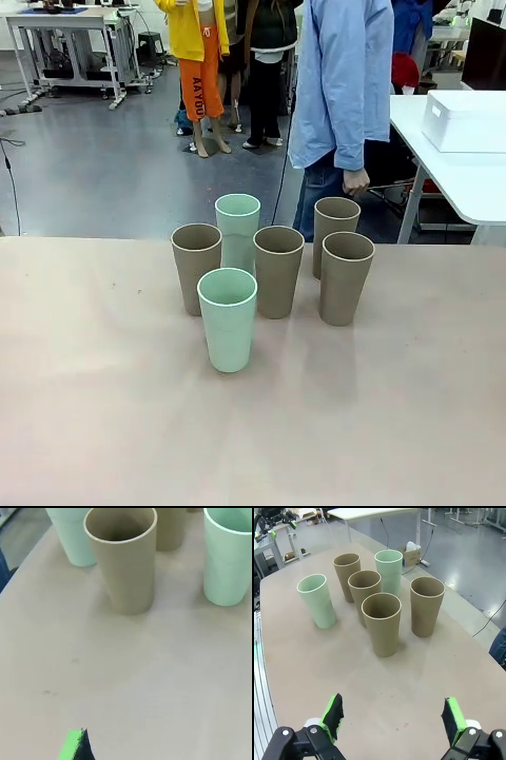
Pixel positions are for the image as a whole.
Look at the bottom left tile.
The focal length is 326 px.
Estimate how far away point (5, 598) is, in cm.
53.3
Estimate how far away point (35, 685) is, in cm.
44.8
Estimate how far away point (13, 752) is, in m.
0.393
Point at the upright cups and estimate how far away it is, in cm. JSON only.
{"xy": [121, 552], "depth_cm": 40.6}
